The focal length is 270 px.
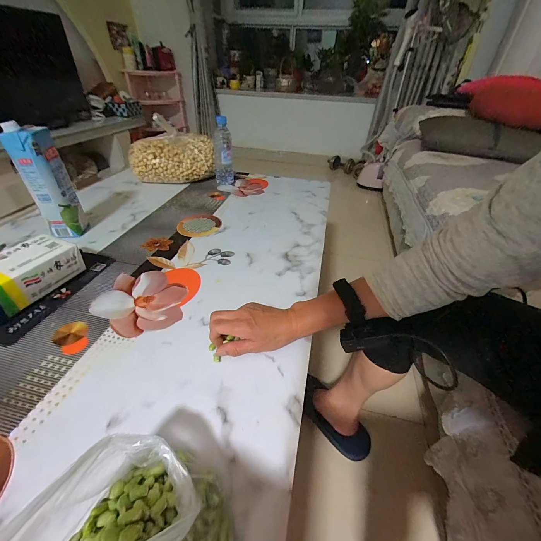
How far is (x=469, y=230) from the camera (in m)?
0.296

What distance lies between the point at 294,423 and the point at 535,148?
1918mm

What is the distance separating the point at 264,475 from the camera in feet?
0.924

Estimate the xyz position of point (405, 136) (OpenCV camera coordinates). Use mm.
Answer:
(963, -958, 1892)

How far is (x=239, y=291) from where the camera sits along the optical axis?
1.685 feet

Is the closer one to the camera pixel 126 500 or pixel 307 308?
pixel 126 500

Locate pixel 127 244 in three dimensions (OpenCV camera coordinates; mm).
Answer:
(-337, -62, 626)

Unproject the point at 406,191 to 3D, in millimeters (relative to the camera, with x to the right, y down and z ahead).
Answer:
(684, -396, 1335)

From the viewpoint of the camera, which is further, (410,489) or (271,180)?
(271,180)

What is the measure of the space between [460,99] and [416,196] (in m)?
1.301

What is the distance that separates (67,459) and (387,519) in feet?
2.313

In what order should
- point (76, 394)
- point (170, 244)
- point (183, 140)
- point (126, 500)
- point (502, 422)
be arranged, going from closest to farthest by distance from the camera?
point (126, 500) < point (76, 394) < point (502, 422) < point (170, 244) < point (183, 140)

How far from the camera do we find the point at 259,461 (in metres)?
0.292

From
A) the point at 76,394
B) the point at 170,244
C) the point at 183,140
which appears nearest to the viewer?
the point at 76,394

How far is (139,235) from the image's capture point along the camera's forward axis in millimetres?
655

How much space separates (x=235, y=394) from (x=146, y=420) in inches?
4.30

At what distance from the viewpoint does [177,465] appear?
0.773 feet

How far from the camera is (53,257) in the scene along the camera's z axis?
46.6 centimetres

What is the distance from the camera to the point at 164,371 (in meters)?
0.374

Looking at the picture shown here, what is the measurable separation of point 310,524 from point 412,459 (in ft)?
1.033

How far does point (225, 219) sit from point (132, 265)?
0.287m

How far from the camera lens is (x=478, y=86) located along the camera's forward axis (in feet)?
6.158

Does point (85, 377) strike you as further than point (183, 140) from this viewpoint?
No
